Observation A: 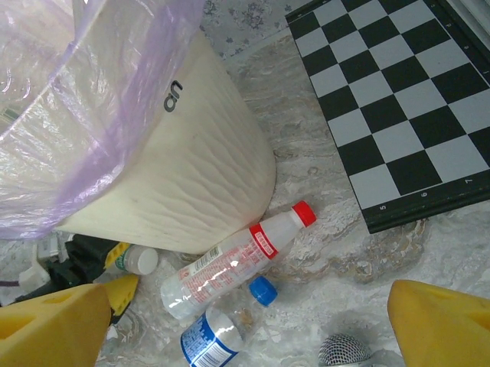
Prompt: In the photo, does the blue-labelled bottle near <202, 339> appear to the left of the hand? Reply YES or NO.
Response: YES.

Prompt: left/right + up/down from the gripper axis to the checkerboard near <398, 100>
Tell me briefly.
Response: Translate 6.8 inches to the right and 0.5 inches up.

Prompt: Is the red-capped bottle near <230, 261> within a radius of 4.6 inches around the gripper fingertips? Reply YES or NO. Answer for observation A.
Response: NO.

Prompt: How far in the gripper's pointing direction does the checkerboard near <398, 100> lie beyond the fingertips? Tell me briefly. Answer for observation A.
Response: Approx. 10.8 inches.

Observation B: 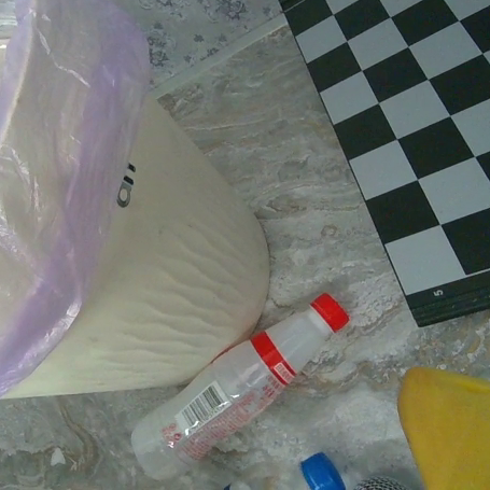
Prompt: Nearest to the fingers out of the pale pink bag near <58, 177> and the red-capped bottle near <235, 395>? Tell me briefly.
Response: The pale pink bag — that one's closer.

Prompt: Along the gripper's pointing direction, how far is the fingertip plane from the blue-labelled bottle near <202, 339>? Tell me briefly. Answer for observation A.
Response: Looks like 5.6 inches.

